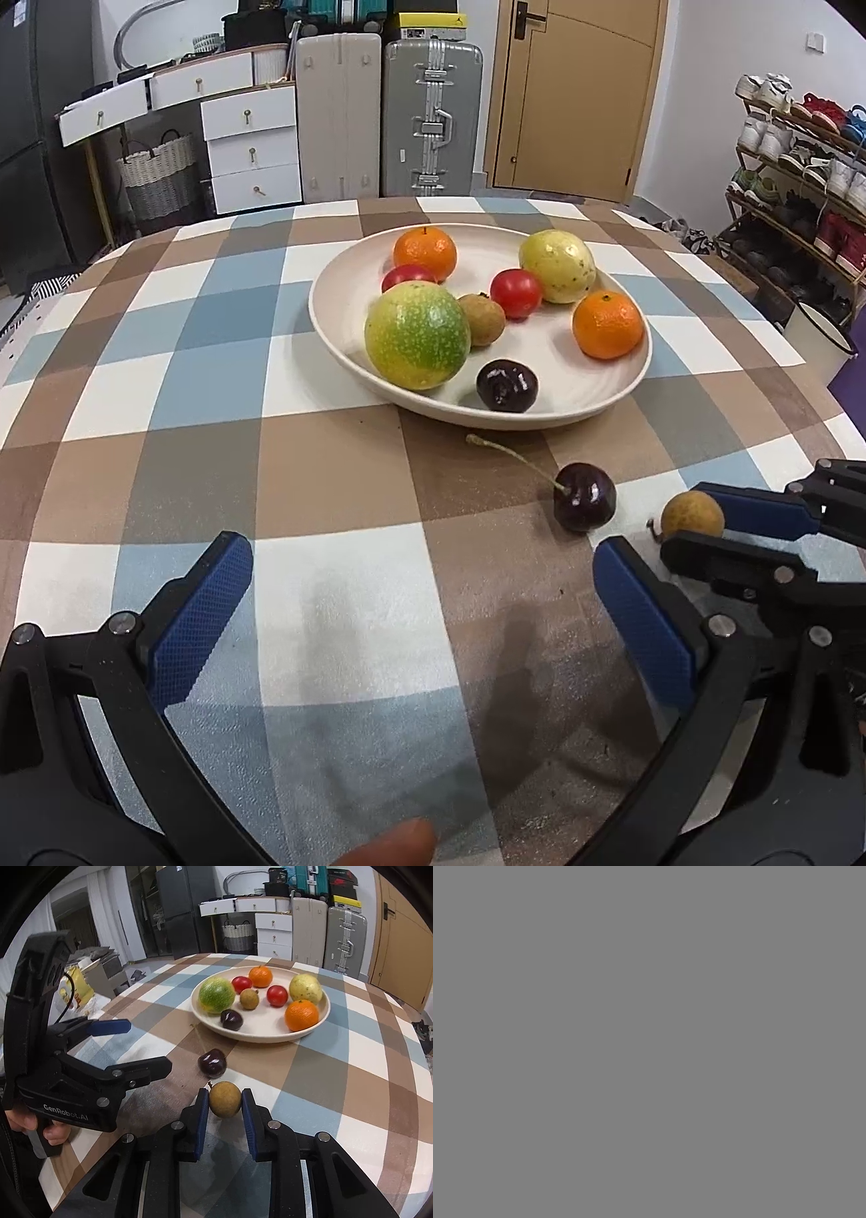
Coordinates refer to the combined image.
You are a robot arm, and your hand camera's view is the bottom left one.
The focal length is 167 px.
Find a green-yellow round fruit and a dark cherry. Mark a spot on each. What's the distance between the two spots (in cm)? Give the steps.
Green-yellow round fruit: at (217, 995), depth ≈ 20.8 cm
Dark cherry: at (212, 1063), depth ≈ 16.2 cm
Offset across the image ≈ 8.5 cm
Depth offset = 20.8 − 16.2 = 4.6 cm
Distance = √(offset across the image² + depth offset²) = √(8.5² + 4.6²) = 9.7 cm
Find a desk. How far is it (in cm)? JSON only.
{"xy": [352, 1083], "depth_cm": 14.4}
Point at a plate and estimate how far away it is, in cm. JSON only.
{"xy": [260, 1035], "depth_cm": 16.5}
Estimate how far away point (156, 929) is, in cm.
205.4
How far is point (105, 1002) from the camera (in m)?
0.606
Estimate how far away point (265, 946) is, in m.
1.521
